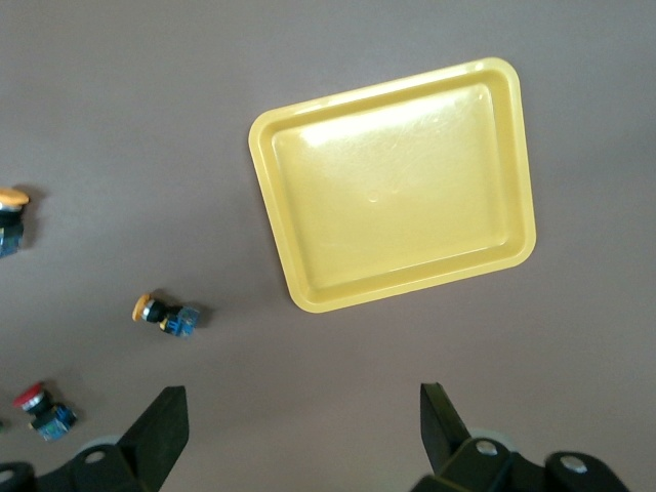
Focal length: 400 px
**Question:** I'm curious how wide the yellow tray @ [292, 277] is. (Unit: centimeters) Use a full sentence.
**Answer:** Width-wise, the yellow tray @ [292, 277] comes in at 33.3 cm.

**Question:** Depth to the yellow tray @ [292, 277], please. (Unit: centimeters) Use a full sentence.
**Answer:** From where the picture was taken, the yellow tray @ [292, 277] is about 51.9 cm away.

